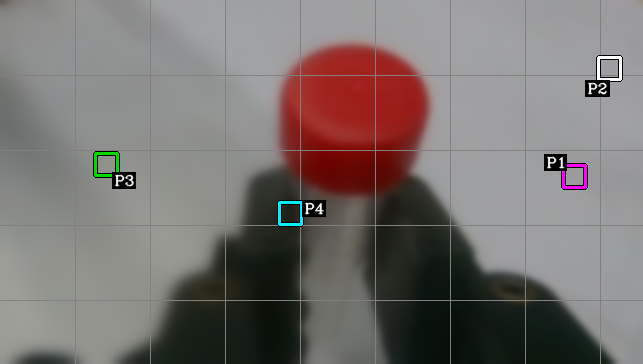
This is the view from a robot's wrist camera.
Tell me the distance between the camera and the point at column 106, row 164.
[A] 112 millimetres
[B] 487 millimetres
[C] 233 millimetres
C
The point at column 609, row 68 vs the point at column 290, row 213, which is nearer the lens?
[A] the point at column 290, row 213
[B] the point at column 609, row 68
A
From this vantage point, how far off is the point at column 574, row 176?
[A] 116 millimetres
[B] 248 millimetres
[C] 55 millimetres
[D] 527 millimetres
B
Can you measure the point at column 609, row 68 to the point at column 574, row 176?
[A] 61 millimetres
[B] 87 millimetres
B
